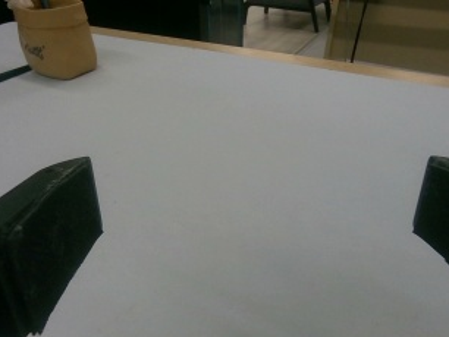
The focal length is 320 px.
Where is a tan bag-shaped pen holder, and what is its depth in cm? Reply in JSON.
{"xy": [55, 27], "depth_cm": 34.4}
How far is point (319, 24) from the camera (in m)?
3.401
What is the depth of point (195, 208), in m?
0.210
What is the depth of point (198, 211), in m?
0.207
